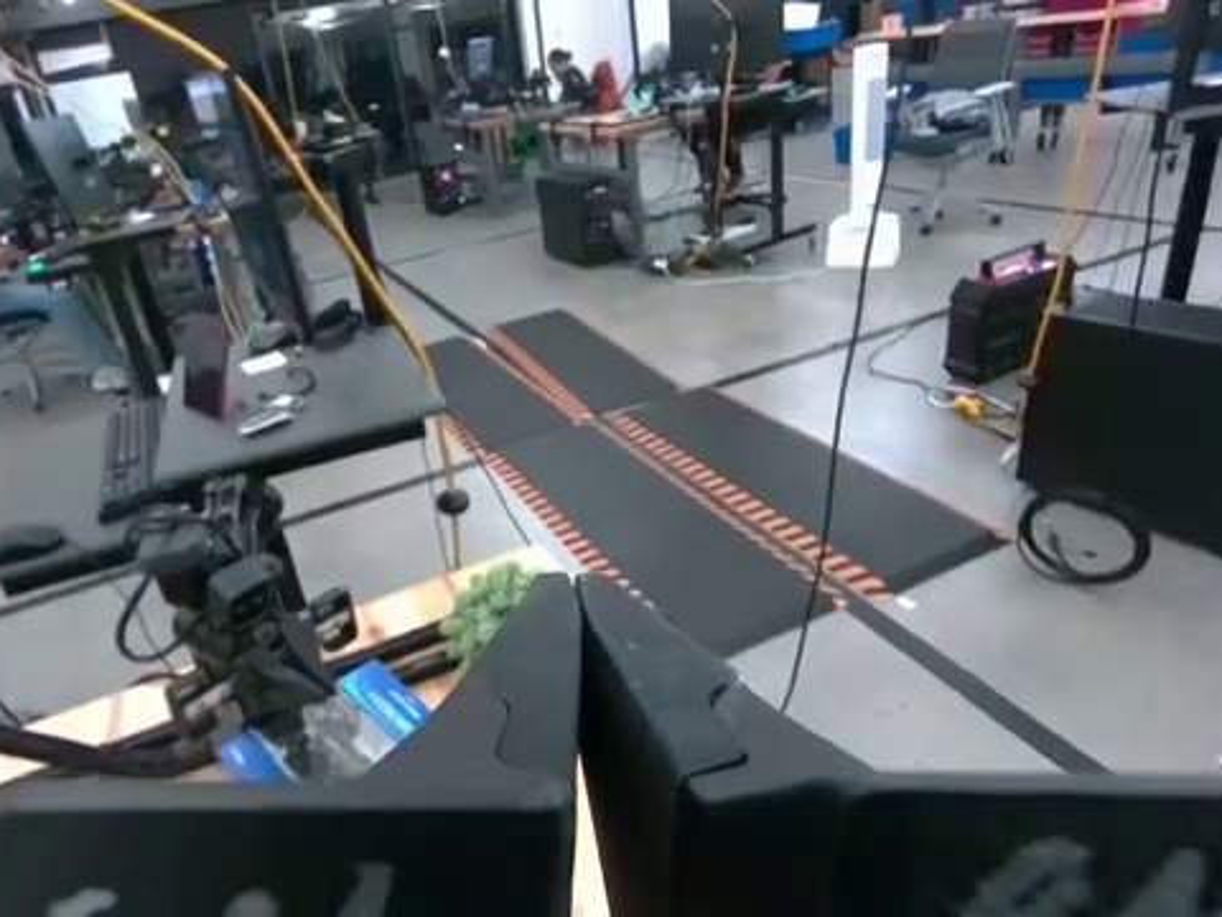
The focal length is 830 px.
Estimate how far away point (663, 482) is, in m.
2.856
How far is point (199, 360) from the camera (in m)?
1.473
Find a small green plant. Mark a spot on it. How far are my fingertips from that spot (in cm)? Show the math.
Where the fingertips would meet: pixel (576, 605), depth ≈ 10.9 cm
Small green plant: pixel (497, 587), depth ≈ 86.5 cm
Forward = object depth − fingertip depth = 86.5 − 10.9 = 75.6 cm
Right of the fingertips ≈ -0.8 cm
Down from the fingertips ≈ 11.0 cm
Straight-line distance = √(forward² + right² + down²) = √(75.6² + (-0.8)² + 11.0²) = 76.4 cm
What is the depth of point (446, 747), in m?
0.062
